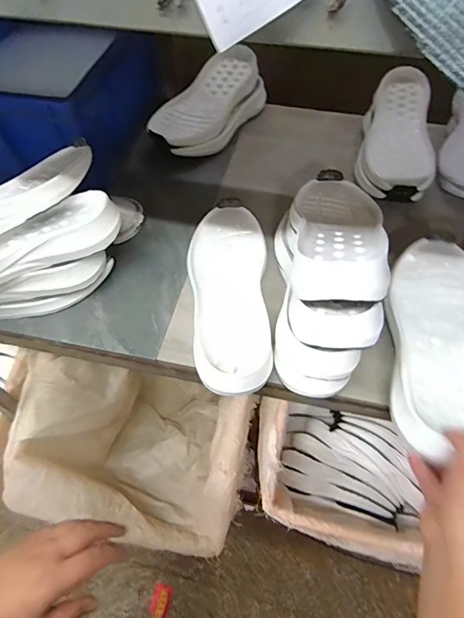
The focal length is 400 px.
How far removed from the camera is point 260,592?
1.117 m

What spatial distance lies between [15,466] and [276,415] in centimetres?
55.4

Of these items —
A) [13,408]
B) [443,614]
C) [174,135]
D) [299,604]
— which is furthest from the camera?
[299,604]

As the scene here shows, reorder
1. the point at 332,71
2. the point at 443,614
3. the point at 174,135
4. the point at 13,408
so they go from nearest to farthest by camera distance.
the point at 443,614 < the point at 174,135 < the point at 332,71 < the point at 13,408

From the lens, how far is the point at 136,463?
103.7 cm

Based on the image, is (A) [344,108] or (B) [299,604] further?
(B) [299,604]

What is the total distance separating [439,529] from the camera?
1.060 ft

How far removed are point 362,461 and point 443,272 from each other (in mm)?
600

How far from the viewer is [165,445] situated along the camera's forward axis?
1.032 meters

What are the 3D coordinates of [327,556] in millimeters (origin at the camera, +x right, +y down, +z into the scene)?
(277, 719, 1158)

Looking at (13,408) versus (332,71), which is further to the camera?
(13,408)

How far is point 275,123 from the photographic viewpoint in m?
0.793

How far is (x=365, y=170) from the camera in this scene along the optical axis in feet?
2.185

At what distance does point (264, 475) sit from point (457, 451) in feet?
1.668

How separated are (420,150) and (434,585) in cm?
59.9

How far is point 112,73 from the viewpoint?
59.1 centimetres

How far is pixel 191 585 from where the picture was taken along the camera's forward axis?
1.120 metres

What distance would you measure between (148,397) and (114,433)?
199mm

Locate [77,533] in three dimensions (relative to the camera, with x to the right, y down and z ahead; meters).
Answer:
(-0.148, 0.216, 0.384)

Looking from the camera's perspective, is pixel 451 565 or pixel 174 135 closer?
pixel 451 565

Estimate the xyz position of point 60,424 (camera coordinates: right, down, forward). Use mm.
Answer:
(-367, 247, 852)

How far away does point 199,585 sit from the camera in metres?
1.118

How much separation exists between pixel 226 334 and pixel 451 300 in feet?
0.915
